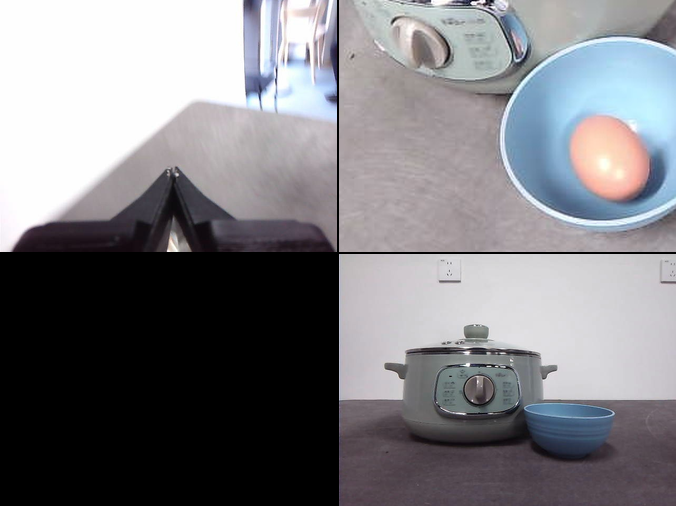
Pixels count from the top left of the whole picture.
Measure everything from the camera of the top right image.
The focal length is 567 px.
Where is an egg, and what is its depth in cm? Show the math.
Pixel: (606, 156)
Endpoints: (577, 126), (641, 190)
Apparent size = √((641 - 577)² + (190 - 126)²) = 91 px
True size ≈ 5.4 cm
Distance = focal length · true size / apparent size = 567 · 5.4 / 91 = 33.6 cm
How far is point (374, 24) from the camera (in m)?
0.367
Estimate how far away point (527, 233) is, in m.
0.368
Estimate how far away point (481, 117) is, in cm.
41.6
